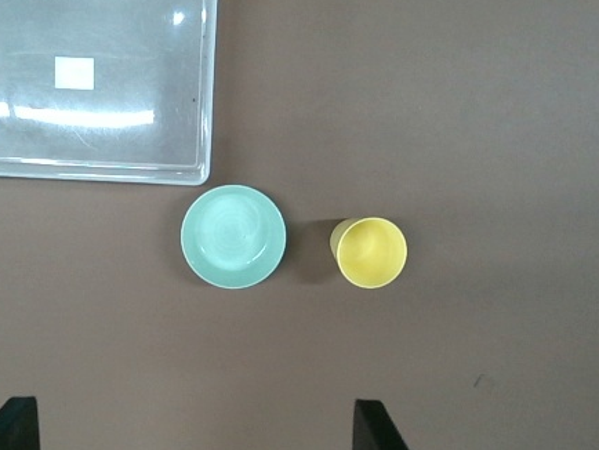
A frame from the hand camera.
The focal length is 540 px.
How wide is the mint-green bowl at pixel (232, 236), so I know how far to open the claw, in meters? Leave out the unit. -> 0.125
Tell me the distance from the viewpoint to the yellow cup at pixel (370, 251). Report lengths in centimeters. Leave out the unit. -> 62.4
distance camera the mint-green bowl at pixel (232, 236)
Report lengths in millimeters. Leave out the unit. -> 654
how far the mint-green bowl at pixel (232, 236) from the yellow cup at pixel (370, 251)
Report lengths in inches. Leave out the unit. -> 6.5
